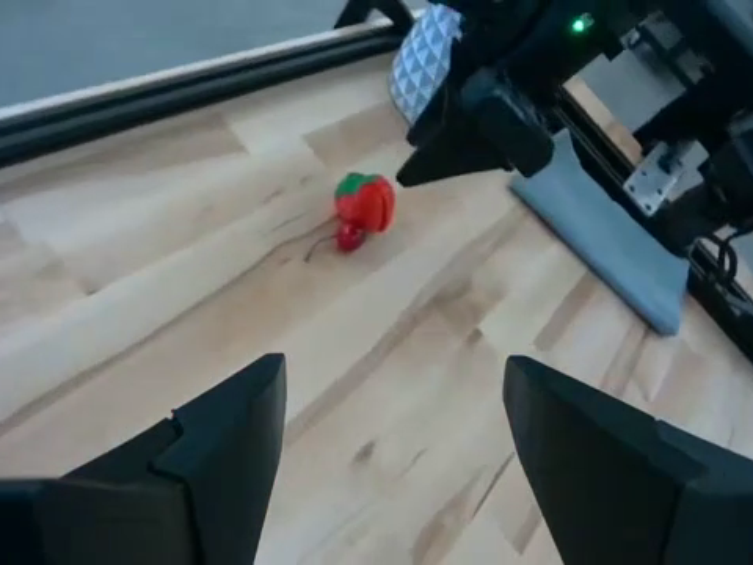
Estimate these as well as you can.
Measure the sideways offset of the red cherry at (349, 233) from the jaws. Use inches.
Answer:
left by 0.5 inches
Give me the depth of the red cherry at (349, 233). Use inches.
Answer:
approx. 15.3 inches
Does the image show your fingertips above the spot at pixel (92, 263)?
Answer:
no
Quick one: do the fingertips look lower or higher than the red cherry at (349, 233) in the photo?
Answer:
lower
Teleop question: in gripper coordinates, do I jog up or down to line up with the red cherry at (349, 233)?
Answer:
down
